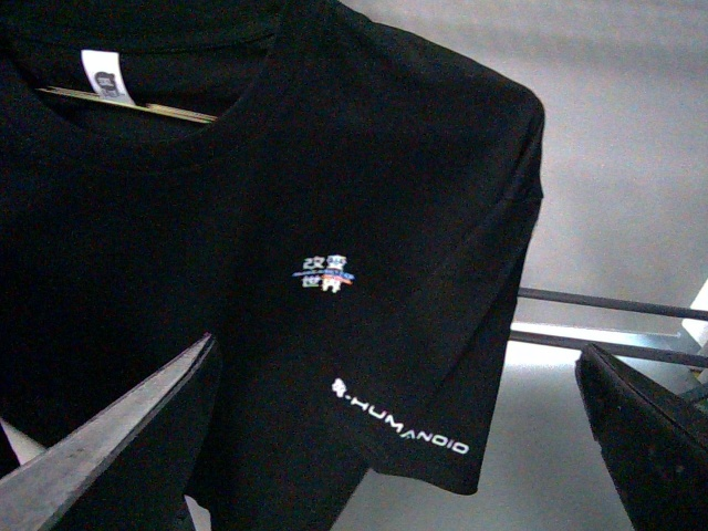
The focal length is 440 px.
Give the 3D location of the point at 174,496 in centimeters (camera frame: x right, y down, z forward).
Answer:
(-3.4, 4.3, 8.3)

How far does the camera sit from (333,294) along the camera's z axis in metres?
0.304

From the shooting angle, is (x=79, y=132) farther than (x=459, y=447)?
No

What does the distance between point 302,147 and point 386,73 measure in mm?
58

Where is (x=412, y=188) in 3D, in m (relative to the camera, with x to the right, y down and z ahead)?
(0.034, -0.049, 0.260)

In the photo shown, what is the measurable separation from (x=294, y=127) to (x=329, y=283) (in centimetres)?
10.9

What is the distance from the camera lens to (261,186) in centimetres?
24.0

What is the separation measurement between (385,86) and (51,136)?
17.0 cm

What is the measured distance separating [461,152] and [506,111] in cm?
3.2

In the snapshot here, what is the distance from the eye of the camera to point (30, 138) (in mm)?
219

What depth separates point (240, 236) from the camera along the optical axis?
0.256 metres

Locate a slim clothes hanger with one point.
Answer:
(166, 112)

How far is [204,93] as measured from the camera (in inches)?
8.67

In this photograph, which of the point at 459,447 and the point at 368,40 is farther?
the point at 459,447

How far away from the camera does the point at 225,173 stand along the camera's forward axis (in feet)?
0.762

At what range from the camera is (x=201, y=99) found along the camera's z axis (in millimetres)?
222

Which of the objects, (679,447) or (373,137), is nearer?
(679,447)

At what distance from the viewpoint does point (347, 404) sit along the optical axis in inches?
12.90
